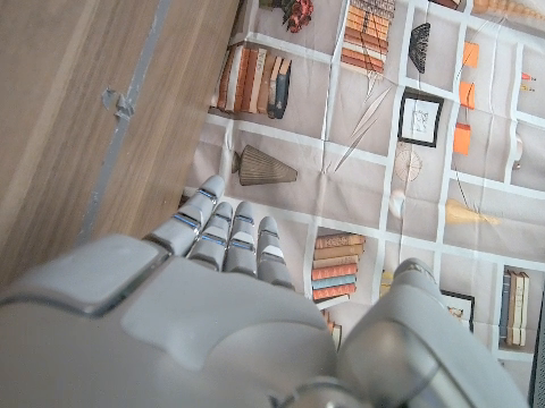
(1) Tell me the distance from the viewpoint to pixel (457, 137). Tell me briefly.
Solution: Roughly 57.9 centimeters from the viewpoint.
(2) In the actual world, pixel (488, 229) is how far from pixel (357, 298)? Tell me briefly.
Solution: Roughly 35.3 centimeters in a straight line.
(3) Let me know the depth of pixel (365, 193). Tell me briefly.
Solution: 54.5 centimeters.
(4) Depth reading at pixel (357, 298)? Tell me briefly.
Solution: Around 53.0 centimeters.
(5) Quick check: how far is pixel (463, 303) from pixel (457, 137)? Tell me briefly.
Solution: Straight line: 35.1 centimeters.
